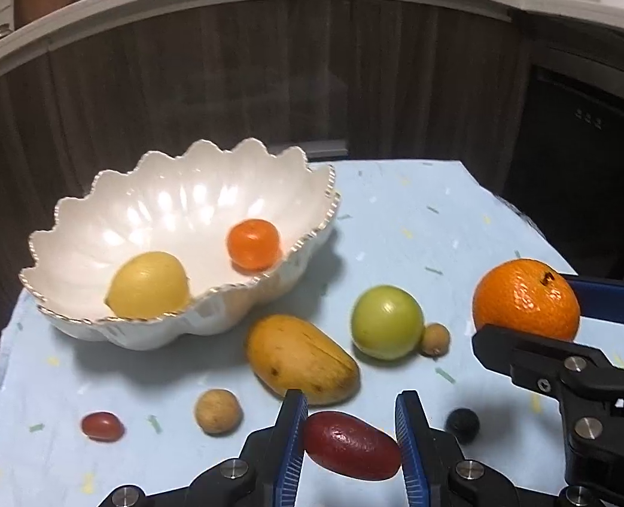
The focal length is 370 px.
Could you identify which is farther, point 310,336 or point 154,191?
point 154,191

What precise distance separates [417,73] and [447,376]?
0.660 meters

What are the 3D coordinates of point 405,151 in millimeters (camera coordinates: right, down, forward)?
(204, -234, 783)

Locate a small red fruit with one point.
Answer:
[103,426]

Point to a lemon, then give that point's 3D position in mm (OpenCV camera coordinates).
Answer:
(148, 285), at (-110, 18, 227)

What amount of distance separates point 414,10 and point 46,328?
0.767 metres

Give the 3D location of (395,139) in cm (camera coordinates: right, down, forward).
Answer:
(17.6, -25.4, 76.4)

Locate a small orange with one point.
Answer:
(252, 243)

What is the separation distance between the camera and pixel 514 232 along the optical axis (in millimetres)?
348

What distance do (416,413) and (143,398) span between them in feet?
0.636

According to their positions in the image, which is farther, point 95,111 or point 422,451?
point 95,111

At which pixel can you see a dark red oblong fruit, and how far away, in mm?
(353, 446), 94 mm

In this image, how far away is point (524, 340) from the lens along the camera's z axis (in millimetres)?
107

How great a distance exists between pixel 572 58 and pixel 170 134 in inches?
31.30

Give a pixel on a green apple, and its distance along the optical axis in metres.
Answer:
(387, 321), 0.216 metres

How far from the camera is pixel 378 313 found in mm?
219

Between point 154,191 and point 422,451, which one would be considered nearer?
point 422,451

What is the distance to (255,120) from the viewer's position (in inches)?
27.31

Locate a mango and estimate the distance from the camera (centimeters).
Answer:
[300,359], 20.4 centimeters

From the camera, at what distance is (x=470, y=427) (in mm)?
178

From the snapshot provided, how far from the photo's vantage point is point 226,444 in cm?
18.9

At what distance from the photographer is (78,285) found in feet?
0.920

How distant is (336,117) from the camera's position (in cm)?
71.7
